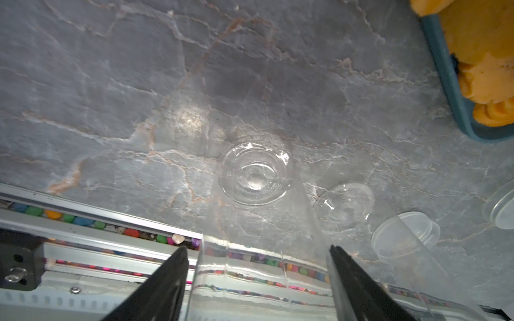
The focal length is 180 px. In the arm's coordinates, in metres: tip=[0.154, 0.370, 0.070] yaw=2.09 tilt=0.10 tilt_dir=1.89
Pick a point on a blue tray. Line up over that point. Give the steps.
Blue tray: at (457, 103)
Where the gripper would land: (252, 184)
Offset right in the picture ≈ 0.131 m
Offset up in the picture ≈ 0.064 m
Picture right, in the arm's axes = (cos(yaw), sin(yaw)) = (cos(2.09), sin(2.09)) = (-0.496, 0.868)
Picture up, in the arm's axes = (-sin(yaw), cos(yaw)) = (-0.868, -0.496)
Move = offset right × picture right + offset up × picture up = 0.131 × (-0.496, 0.868) + 0.064 × (-0.868, -0.496) = (-0.121, 0.082) m
Target = tip + move = (0.154, 0.370) + (-0.121, 0.082) = (0.033, 0.452) m
Distance to move = √((-0.121)² + 0.082²) = 0.146 m
Lined up before the move (within 0.02 m)? 0.146 ≥ 0.02, so no
